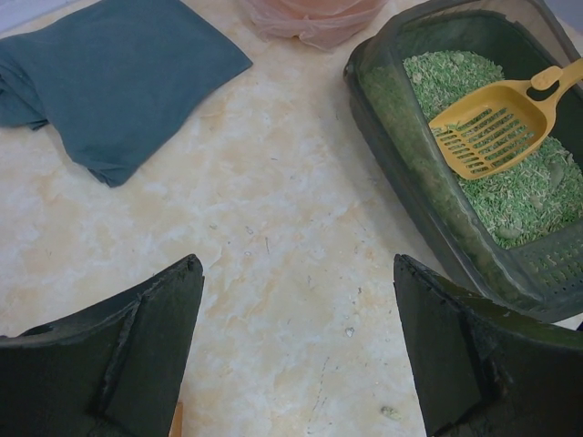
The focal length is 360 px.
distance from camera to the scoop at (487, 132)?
The depth is 41.4 cm.
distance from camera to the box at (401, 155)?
The depth is 35.4 cm.
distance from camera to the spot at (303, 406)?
The depth is 32.5 cm.
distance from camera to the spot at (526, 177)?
The depth is 38.6 cm.
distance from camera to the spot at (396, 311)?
The depth is 36.5 cm.
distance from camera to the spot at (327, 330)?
The depth is 35.1 cm.
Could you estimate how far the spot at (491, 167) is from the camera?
The depth is 38.3 cm.
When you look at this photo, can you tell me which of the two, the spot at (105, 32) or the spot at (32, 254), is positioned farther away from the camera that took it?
The spot at (105, 32) is further.
